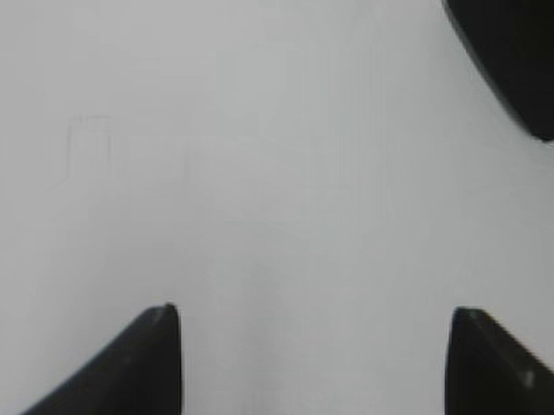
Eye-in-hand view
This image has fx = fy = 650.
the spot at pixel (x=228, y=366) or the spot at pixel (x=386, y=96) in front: the spot at pixel (x=228, y=366)
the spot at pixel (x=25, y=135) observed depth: 46.2 cm
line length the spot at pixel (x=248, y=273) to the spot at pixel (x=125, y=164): 11.9 cm
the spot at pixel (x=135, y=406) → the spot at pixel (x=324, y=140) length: 37.5 cm
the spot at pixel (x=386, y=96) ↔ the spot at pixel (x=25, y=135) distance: 25.7 cm
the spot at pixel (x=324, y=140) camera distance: 45.7 cm
